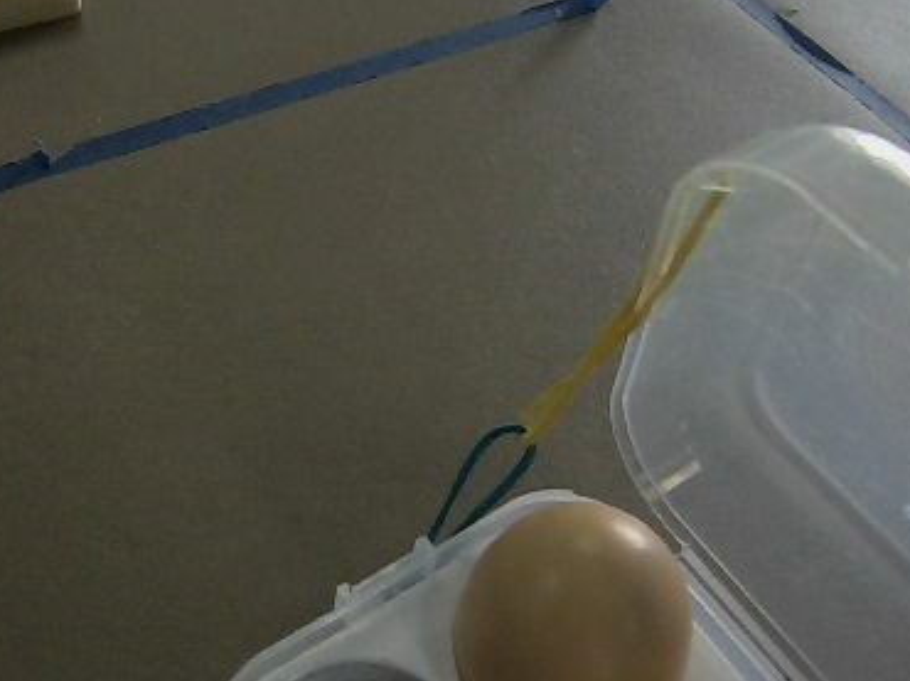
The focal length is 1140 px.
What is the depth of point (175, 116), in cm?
35.7
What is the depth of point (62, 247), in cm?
31.4
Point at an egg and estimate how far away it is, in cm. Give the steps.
Position in the image: (571, 620)
Endpoints: (468, 584), (681, 675)
Span in pixels = sqrt((681 - 468)^2 + (675 - 584)^2) = 232 px
True span ≈ 4.2 cm
Depth = focal length * true span / span in pixels = 1140 * 4.2 / 232 = 20.6 cm
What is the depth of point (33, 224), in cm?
31.8
